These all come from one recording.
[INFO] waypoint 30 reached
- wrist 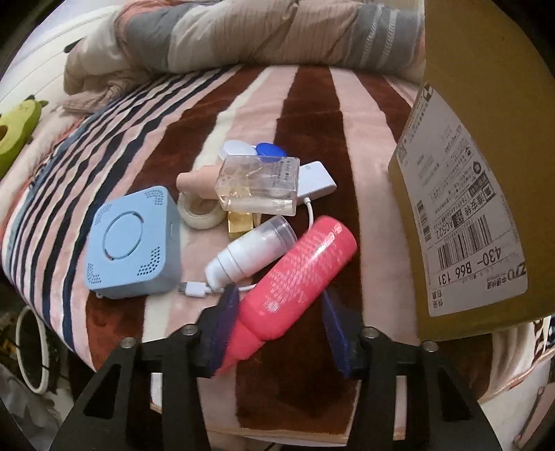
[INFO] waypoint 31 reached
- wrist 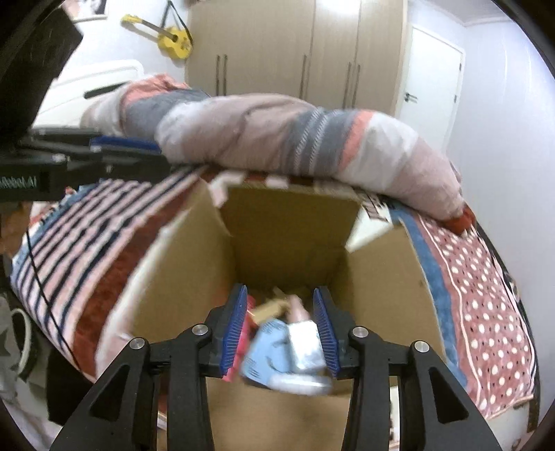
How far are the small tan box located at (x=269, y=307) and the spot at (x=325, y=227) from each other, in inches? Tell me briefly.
Close to 4.5 inches.
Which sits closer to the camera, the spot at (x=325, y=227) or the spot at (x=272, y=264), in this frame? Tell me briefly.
Going with the spot at (x=325, y=227).
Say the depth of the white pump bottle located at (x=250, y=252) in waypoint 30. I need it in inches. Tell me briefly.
5.0 inches, roughly.
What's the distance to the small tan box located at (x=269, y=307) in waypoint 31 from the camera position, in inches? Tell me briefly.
Depth: 9.5 inches.
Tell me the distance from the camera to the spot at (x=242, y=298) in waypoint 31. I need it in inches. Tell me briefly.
4.2 inches, roughly.
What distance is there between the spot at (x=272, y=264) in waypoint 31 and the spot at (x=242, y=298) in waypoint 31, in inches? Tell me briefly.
Around 5.9 inches.
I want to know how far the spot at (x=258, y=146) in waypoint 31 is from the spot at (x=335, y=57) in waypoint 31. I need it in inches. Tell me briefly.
Estimated: 65.8 inches.
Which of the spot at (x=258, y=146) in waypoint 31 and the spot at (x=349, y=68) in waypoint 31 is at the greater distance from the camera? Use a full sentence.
The spot at (x=349, y=68) in waypoint 31 is the more distant one.
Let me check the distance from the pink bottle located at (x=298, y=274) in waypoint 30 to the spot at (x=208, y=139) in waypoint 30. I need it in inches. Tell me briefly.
They're about 7.4 inches apart.
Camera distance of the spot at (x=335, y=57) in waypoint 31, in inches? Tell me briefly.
Looks like 53.3 inches.
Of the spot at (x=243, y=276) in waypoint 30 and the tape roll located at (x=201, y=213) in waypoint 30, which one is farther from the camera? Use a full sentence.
My answer is the tape roll located at (x=201, y=213) in waypoint 30.
